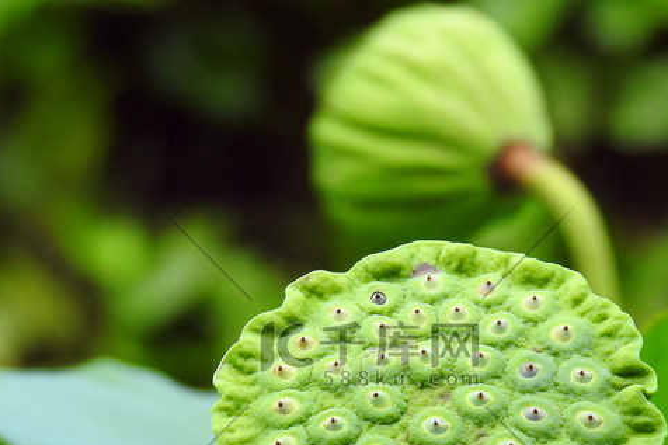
As far as I can tell, the lotus seed pod seen at (x=435, y=419) is 38.2 centimeters from the camera.
In camera coordinates, the surface at (x=538, y=320) has a depth of 39.9 centimeters.
A string stretched from the surface at (x=489, y=372) to the lotus seed pod seen at (x=435, y=419) would measure 1.9 centimeters.
